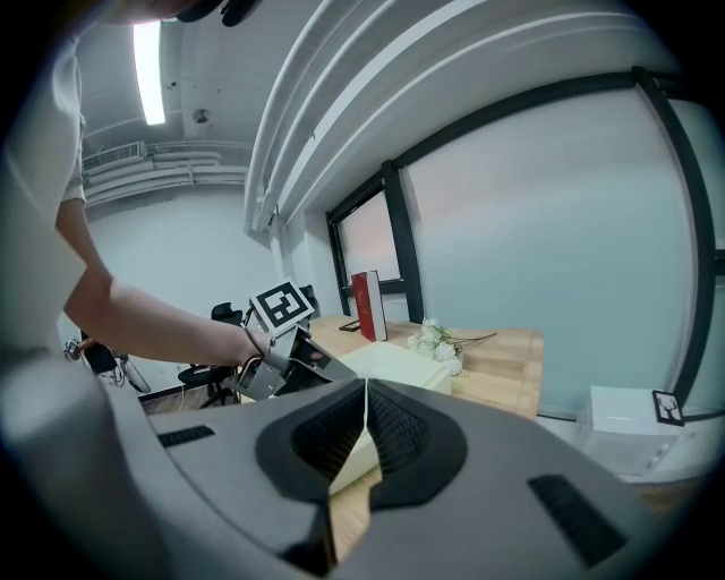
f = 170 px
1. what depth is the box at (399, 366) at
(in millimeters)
329 millimeters
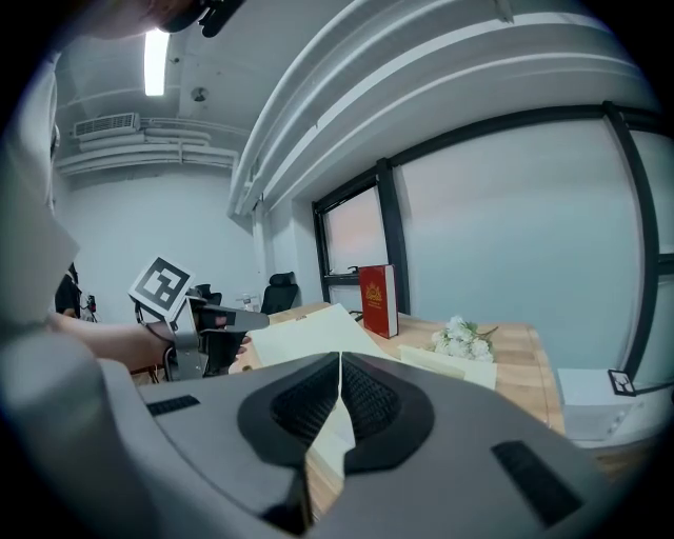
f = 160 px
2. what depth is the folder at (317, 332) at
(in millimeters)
445 millimeters
